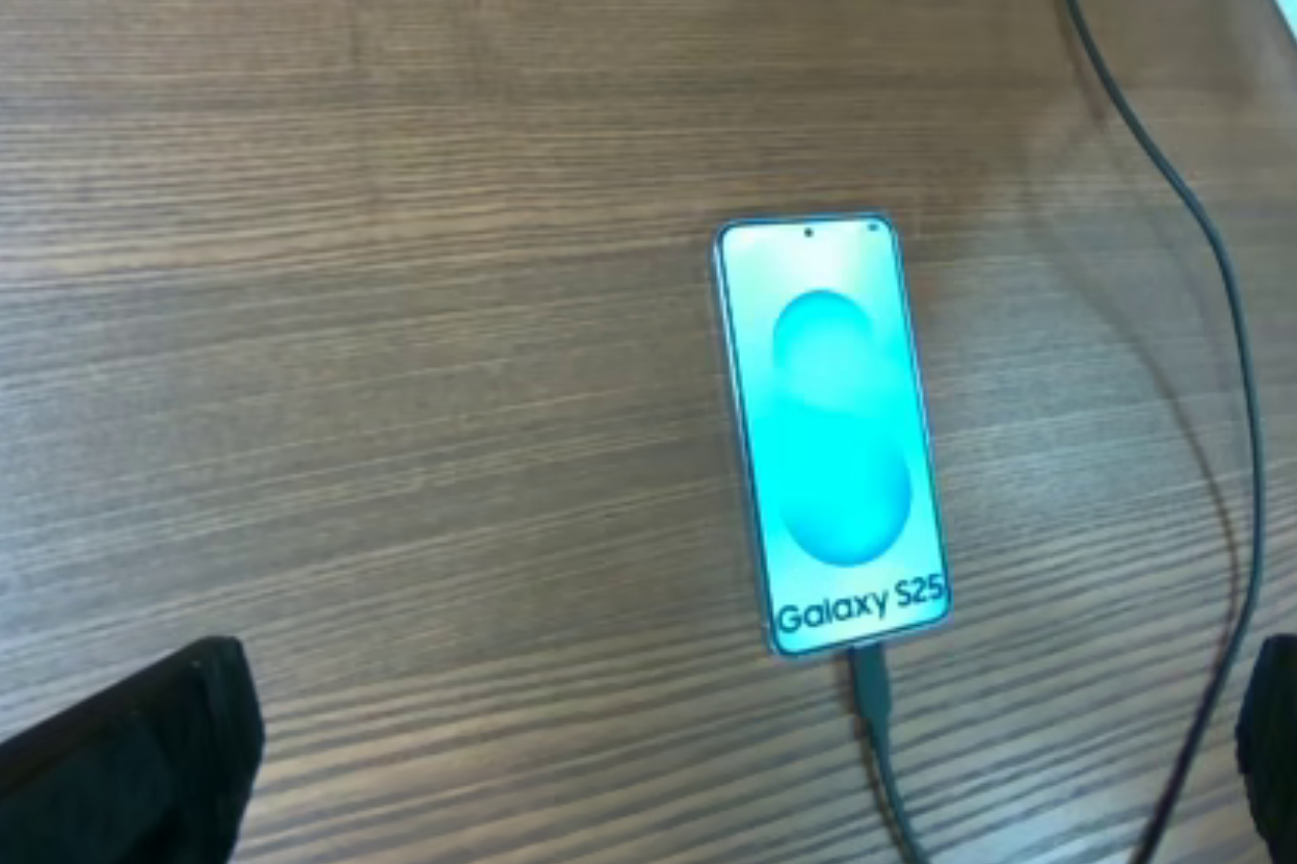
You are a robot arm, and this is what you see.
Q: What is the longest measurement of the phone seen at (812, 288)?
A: 145 mm
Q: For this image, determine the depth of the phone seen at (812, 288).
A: 350 mm
